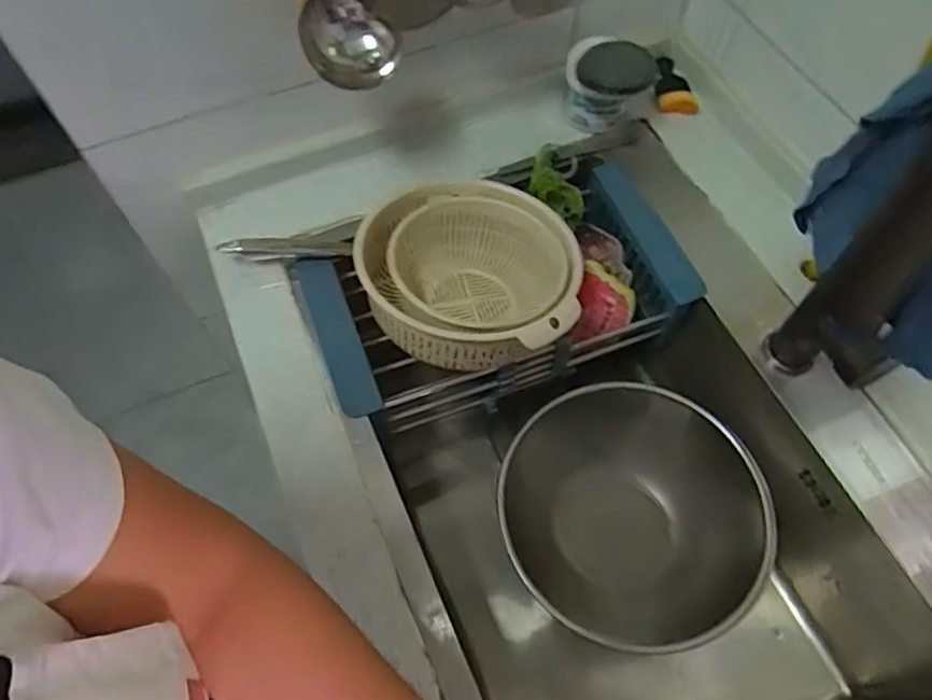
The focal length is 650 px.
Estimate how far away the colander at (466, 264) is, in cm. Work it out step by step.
Edges: (354, 270), (583, 270)
True span ≈ 22.1 cm
Span in pixels = 583 - 354 = 229 px
Distance from the camera = focal length × true span / span in pixels = 650 × 22.1 / 229 = 62.7 cm
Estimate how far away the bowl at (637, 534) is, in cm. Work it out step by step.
Edges: (497, 513), (776, 513)
True span ≈ 29.0 cm
Span in pixels = 776 - 497 = 279 px
Distance from the camera = focal length × true span / span in pixels = 650 × 29.0 / 279 = 67.6 cm
